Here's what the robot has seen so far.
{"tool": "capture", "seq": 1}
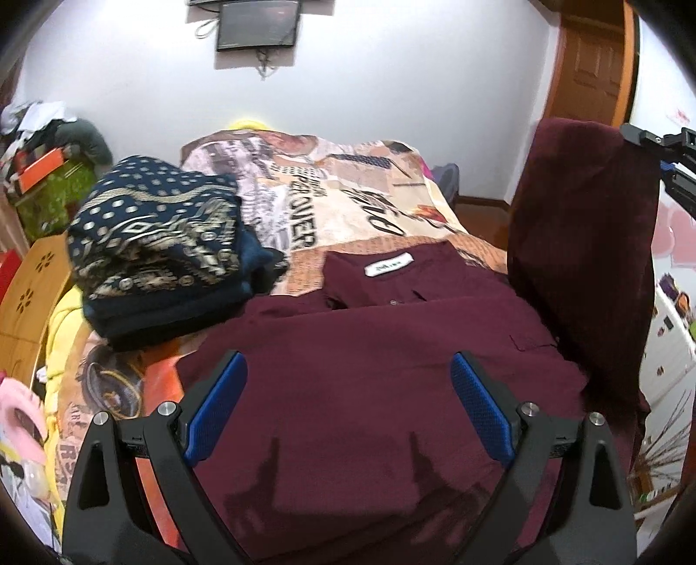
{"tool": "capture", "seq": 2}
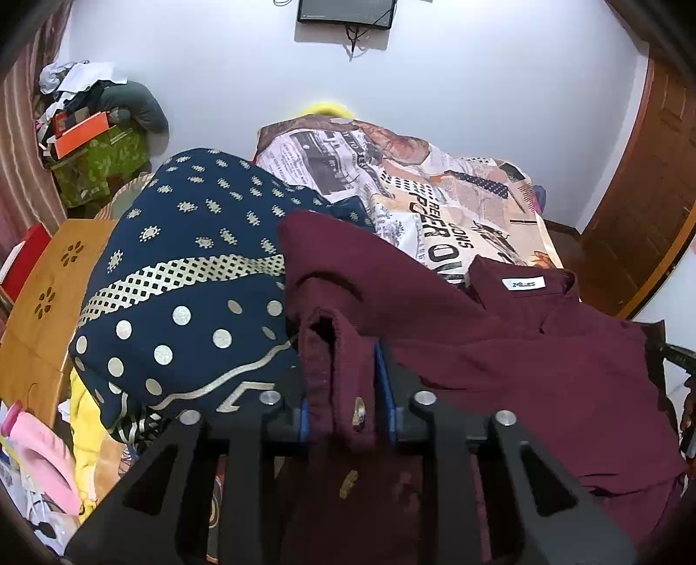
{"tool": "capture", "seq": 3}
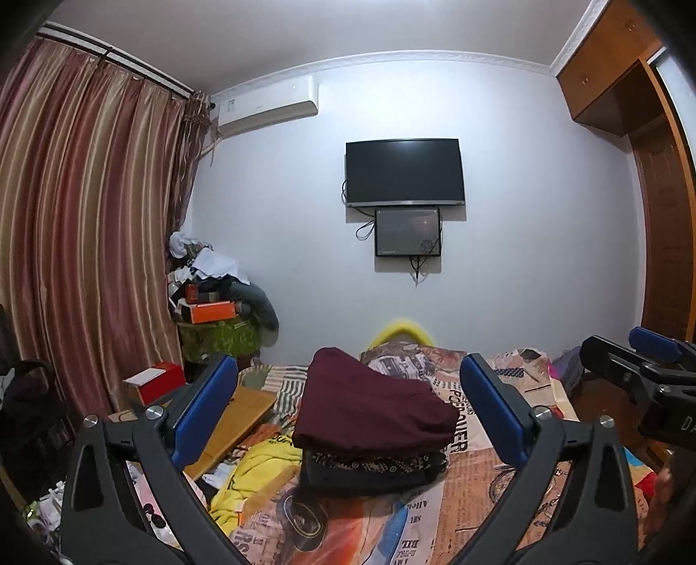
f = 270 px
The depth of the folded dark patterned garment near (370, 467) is 36.9cm.
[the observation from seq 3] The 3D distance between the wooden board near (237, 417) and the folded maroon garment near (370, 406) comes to 53.4cm.
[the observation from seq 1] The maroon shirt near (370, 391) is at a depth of 20.6cm.
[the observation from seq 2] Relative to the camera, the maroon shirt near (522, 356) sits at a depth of 18.4cm.
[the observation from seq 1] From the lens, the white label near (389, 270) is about 34.3cm away.
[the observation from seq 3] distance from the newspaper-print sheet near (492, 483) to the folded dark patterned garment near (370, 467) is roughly 24.2cm
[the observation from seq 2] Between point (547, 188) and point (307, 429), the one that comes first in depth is point (307, 429).
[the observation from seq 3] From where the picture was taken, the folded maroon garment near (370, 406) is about 39.3cm away.
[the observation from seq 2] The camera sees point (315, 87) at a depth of 98.3cm.
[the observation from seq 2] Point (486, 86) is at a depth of 94.4cm.
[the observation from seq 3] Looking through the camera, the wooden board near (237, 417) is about 69.9cm away.
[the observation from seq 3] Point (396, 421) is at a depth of 36.8cm.
